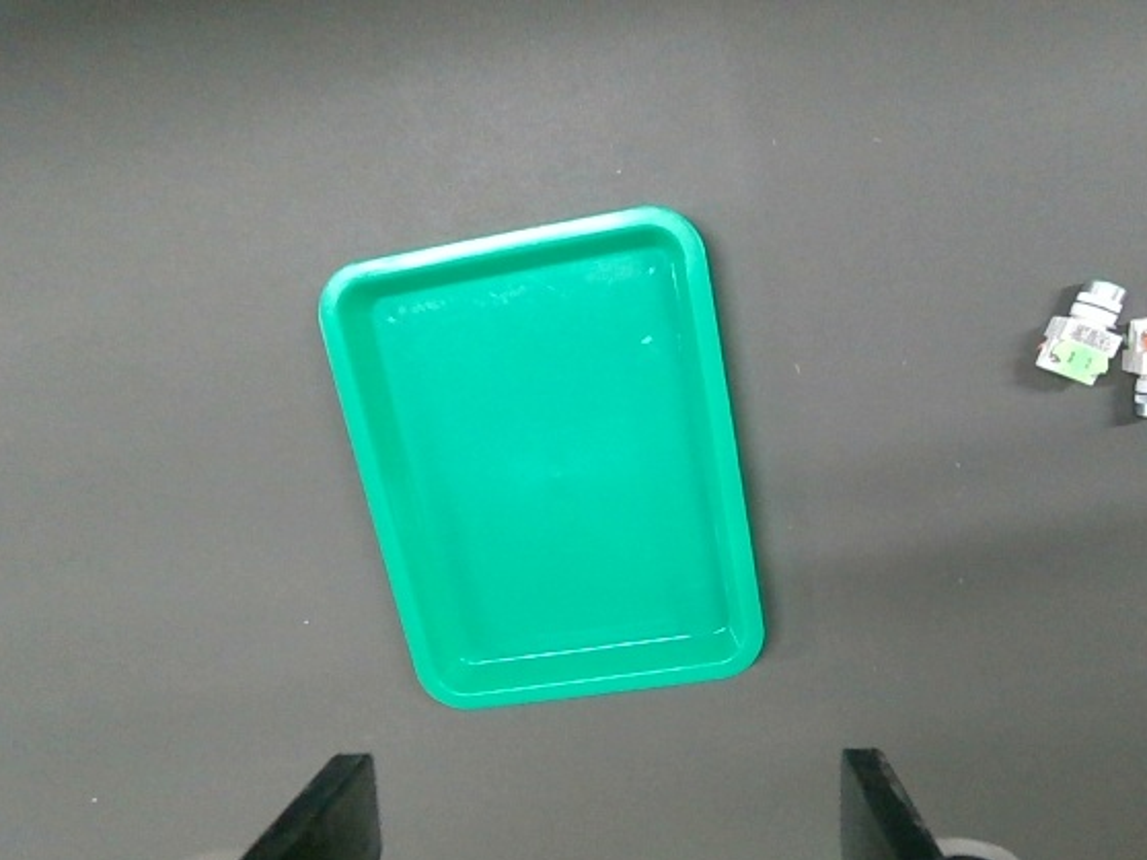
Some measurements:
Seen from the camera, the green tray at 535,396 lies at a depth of 567 millimeters.
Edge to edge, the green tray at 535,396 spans 264 millimeters.
